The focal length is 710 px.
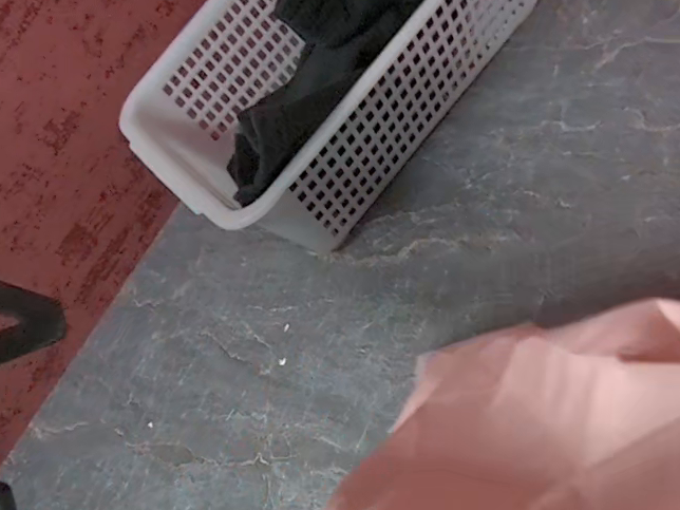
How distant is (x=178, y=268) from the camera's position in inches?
27.82

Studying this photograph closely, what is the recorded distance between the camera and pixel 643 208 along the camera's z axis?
17.59 inches

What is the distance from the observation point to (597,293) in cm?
43.5

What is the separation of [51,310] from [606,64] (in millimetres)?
424

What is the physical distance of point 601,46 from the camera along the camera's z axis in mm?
542

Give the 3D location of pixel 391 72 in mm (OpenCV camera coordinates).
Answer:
(40, -120, 522)

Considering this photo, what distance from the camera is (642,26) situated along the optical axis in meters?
0.527

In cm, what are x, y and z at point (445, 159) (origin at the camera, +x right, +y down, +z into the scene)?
(8.8, -7.0, 57.6)

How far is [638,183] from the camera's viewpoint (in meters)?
0.459

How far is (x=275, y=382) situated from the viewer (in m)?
0.558

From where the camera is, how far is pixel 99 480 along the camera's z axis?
614 millimetres

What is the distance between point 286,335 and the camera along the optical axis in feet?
1.893

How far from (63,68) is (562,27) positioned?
0.459m

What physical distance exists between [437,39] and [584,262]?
7.58 inches

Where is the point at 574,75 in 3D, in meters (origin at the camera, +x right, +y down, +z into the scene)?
(0.183, -0.128, 0.543)

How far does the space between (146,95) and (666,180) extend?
1.505 feet

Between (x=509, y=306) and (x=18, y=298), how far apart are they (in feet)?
0.984
